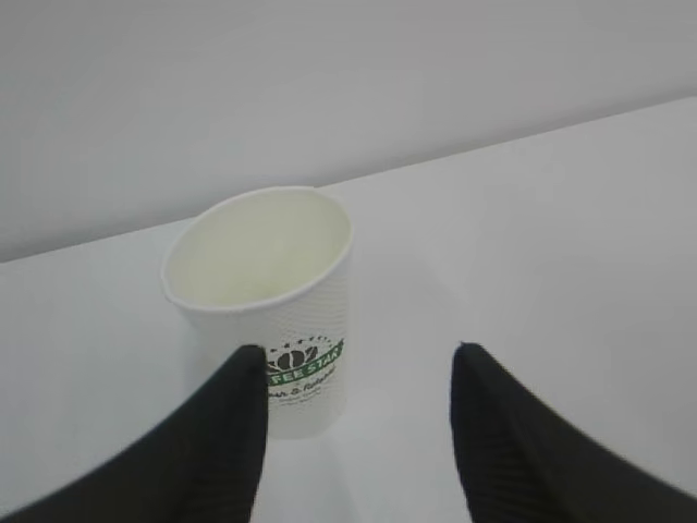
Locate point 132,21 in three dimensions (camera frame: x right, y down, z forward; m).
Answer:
(-0.172, -0.176, 0.421)

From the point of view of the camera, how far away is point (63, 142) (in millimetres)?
464

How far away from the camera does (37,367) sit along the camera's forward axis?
0.378 m

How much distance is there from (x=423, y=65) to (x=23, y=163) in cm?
37.2

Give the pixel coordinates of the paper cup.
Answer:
(266, 300)

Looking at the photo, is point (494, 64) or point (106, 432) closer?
point (106, 432)

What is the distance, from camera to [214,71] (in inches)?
18.28

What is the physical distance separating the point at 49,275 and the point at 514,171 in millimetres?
445

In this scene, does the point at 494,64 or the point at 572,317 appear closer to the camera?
the point at 572,317

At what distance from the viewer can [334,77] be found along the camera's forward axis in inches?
19.73

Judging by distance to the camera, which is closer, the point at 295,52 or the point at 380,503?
the point at 380,503

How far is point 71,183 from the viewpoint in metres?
0.490

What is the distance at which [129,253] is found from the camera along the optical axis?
0.477m

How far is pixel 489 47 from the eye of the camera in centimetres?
53.2

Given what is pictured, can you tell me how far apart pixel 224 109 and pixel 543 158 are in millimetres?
331

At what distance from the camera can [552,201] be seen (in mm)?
501

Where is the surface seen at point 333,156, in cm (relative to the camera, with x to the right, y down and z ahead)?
(-2.0, -9.5, 55.6)

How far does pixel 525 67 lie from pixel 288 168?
0.268 metres
